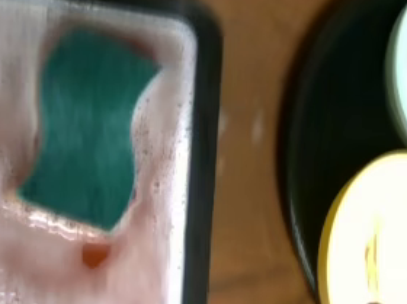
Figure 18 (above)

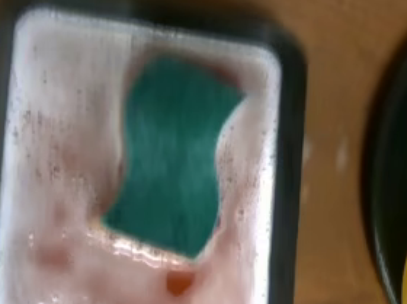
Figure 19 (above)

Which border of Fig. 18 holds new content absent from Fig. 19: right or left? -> right
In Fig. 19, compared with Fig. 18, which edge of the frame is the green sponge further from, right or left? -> left
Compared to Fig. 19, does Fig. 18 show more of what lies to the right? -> yes
